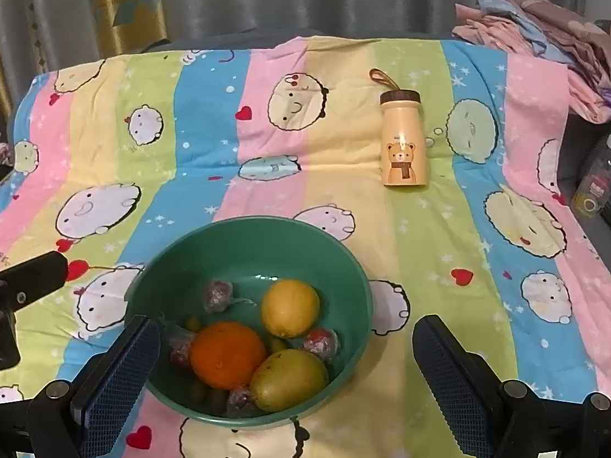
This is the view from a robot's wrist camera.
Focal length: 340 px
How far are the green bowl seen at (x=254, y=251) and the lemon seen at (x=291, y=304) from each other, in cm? Somewhere around 8 centimeters.
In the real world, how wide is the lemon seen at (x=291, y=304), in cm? It measures about 5 centimeters.
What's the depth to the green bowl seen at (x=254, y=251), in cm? Close to 35 centimeters.
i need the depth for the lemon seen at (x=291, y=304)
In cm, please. Somewhere near 30 centimeters.
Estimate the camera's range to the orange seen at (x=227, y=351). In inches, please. Depth: 10 inches.
